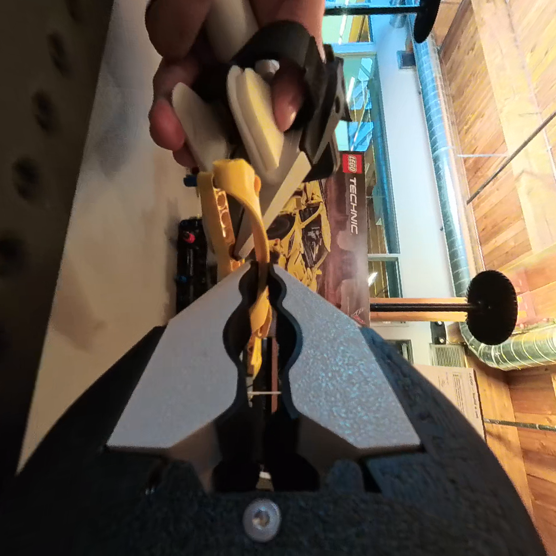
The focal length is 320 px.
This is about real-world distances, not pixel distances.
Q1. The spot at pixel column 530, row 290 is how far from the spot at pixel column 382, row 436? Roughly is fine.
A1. approx. 348 centimetres

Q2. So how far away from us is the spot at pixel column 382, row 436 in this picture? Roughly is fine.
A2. approx. 6 centimetres

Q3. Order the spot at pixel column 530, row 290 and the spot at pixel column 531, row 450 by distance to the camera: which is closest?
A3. the spot at pixel column 530, row 290

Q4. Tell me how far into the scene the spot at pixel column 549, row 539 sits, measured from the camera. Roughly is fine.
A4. approx. 306 centimetres

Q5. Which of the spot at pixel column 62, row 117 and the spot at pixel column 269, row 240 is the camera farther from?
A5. the spot at pixel column 269, row 240

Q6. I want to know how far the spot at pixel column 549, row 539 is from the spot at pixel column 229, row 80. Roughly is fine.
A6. approx. 479 centimetres

